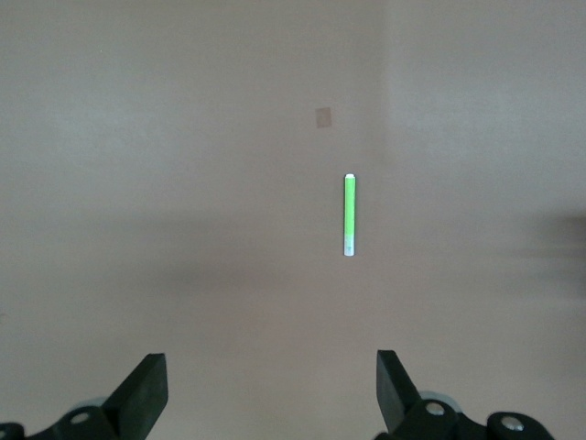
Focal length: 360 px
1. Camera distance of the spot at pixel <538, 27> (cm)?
I'd say 51.5 cm.
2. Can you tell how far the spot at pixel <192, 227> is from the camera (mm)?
Looks like 601 mm.
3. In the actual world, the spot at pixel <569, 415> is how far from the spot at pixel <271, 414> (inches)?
They're about 20.3 in apart.
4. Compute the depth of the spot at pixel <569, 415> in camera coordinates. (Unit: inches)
It's about 23.9 in away.
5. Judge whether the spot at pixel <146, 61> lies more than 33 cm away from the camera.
Yes.
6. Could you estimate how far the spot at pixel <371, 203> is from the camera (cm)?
Depth: 57.4 cm.
